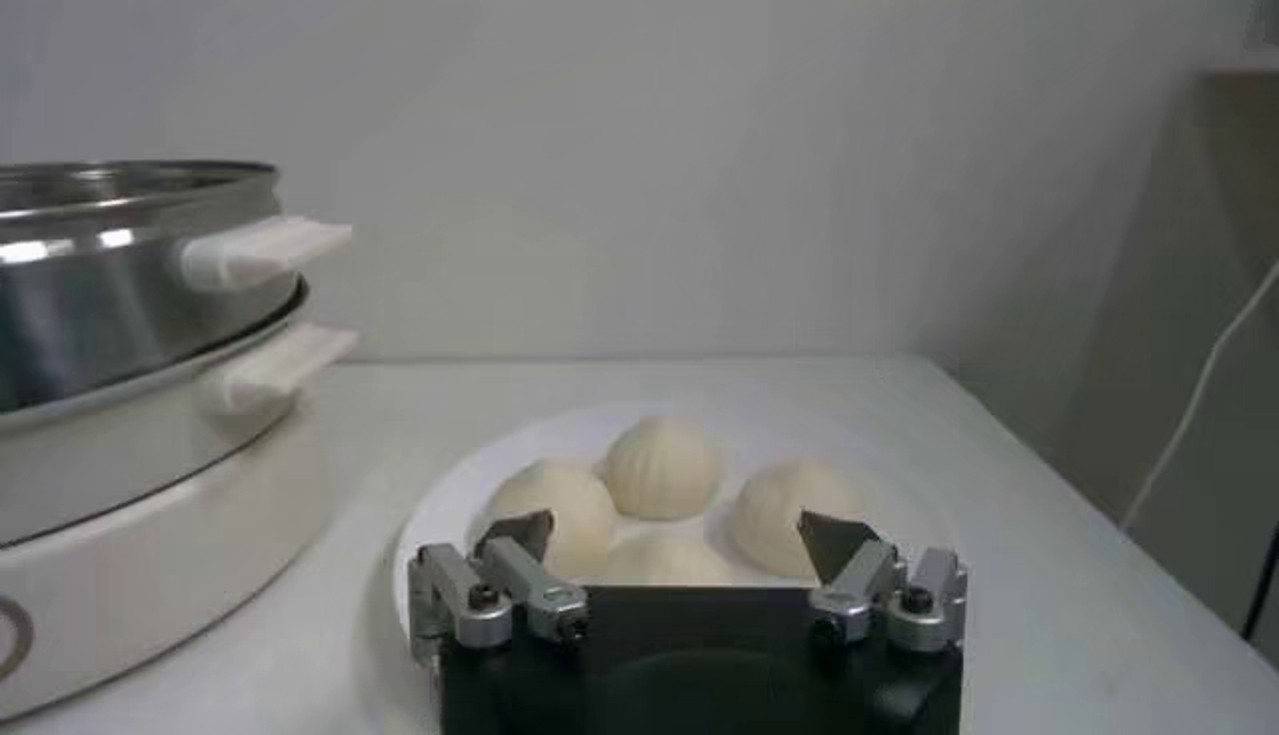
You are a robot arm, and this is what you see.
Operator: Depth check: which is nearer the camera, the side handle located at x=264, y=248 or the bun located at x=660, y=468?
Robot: The side handle
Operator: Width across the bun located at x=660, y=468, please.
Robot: 8 centimetres
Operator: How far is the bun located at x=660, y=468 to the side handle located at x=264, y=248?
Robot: 24 centimetres
